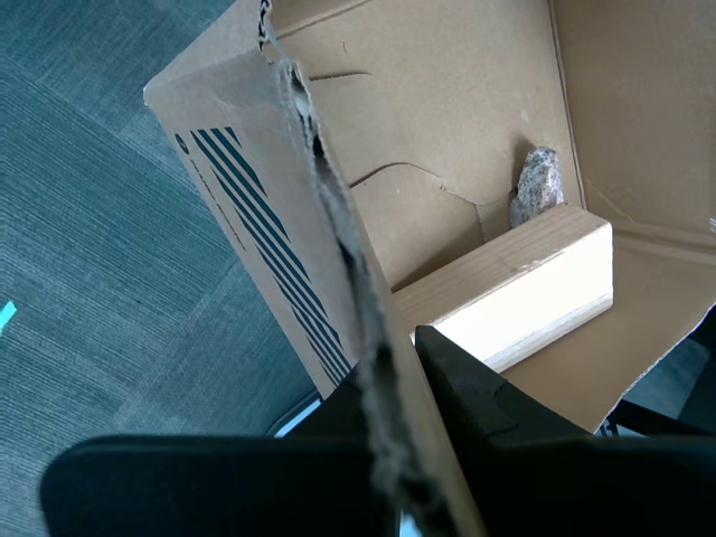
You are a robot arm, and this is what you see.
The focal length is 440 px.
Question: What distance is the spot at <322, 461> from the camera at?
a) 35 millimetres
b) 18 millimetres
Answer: a

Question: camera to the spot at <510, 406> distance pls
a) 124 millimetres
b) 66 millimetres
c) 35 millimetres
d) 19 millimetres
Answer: b

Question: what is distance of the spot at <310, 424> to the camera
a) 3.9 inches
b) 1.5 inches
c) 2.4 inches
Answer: c

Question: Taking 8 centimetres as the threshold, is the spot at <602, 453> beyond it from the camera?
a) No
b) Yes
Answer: a

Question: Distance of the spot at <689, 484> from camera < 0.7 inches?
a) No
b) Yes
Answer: a

